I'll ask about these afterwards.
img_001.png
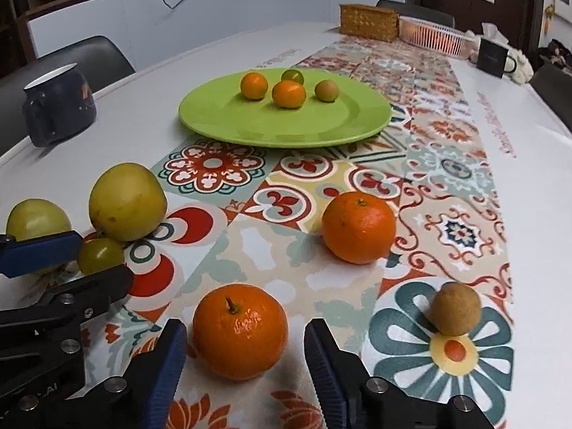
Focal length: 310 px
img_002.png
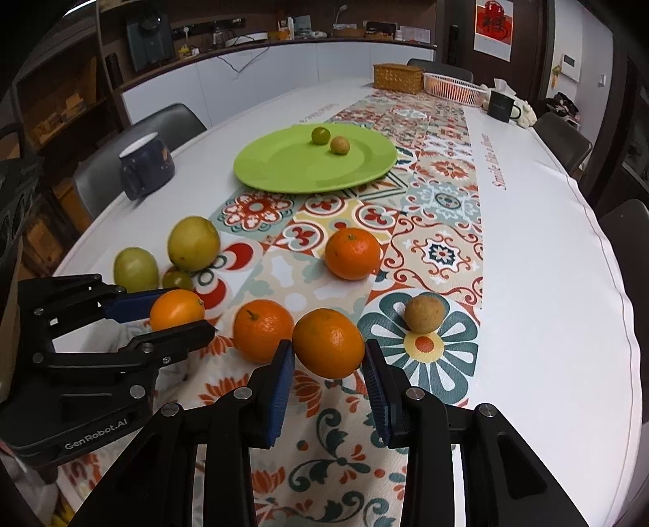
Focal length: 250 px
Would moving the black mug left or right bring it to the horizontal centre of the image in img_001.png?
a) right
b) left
a)

